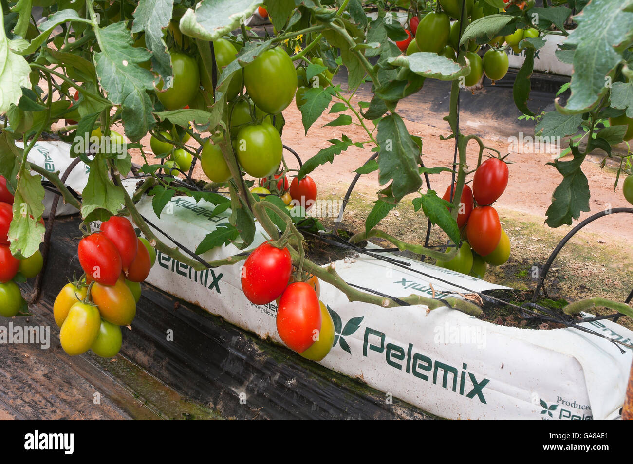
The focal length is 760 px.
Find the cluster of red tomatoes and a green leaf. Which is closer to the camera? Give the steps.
Cluster of red tomatoes: at (103, 289), depth ≈ 86.9 cm
Green leaf: at (126, 78), depth ≈ 64.4 cm
Depths: 64.4 < 86.9
Closer to the camera: green leaf
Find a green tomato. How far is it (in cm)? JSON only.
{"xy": [271, 81], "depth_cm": 67.3}
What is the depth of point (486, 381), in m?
0.863
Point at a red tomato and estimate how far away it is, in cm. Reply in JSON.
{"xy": [299, 316], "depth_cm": 74.5}
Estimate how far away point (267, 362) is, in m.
1.027
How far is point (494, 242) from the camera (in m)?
1.058
